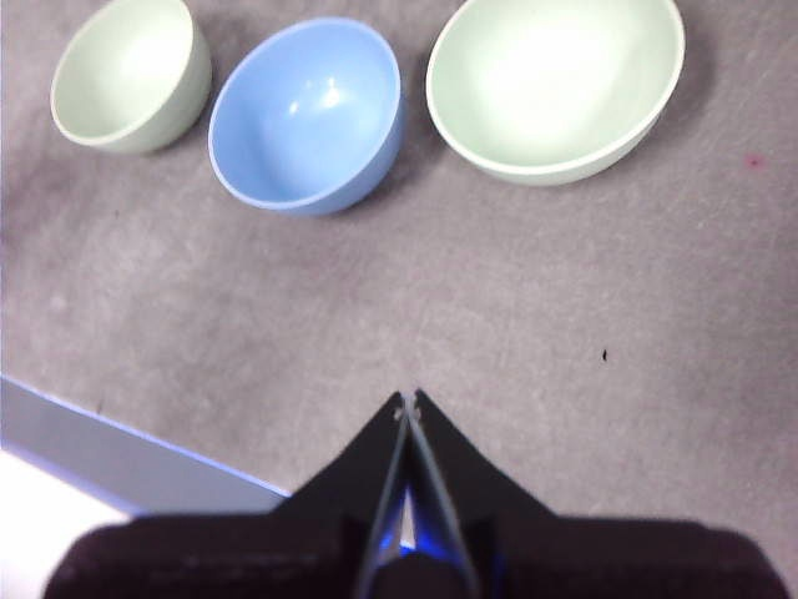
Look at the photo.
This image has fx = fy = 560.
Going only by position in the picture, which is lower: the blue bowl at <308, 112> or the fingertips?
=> the fingertips
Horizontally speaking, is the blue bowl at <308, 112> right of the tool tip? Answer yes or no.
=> no
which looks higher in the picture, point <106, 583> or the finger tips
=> the finger tips
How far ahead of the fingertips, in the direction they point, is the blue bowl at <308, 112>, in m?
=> 0.329
